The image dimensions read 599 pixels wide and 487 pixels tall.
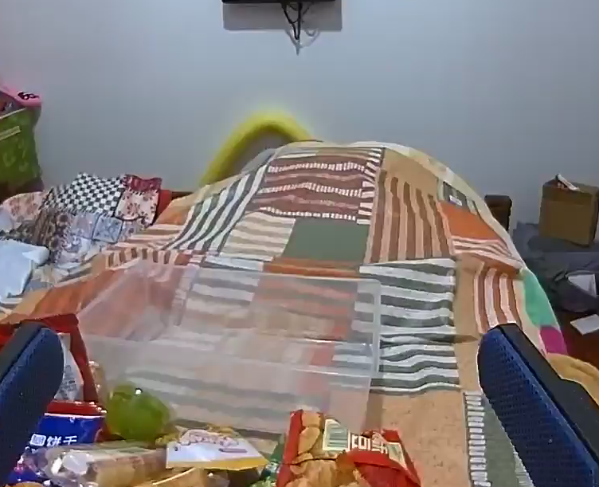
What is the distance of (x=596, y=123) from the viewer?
1.61 metres

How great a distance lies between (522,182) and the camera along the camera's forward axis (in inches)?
68.59

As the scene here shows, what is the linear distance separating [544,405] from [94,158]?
203.4cm

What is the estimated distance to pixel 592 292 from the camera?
1.42 m

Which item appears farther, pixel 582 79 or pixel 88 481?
pixel 582 79

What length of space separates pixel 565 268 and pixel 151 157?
1572 mm

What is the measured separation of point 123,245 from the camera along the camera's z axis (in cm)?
75.6

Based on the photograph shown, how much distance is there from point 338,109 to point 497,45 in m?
0.63

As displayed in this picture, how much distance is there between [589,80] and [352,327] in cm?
160.0

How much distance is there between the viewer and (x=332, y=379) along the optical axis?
0.45m

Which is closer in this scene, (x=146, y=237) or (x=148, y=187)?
(x=146, y=237)

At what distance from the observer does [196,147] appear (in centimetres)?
181.6

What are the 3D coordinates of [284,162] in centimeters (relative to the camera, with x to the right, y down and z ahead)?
(-2.6, -14.6, 88.6)

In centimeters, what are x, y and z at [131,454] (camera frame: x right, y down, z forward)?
(-10.5, 13.8, 28.4)

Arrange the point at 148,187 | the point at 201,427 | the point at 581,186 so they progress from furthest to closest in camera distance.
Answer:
1. the point at 581,186
2. the point at 148,187
3. the point at 201,427

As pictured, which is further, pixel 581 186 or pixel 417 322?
pixel 581 186

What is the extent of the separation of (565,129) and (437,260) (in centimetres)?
139.3

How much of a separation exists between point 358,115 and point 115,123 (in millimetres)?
943

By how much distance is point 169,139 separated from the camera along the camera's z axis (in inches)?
71.34

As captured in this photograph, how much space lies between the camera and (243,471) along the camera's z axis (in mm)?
302

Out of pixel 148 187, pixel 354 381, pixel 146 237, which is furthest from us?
pixel 148 187

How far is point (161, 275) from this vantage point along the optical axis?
612mm

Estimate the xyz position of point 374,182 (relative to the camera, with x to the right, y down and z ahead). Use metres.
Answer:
(0.126, -0.100, 0.814)
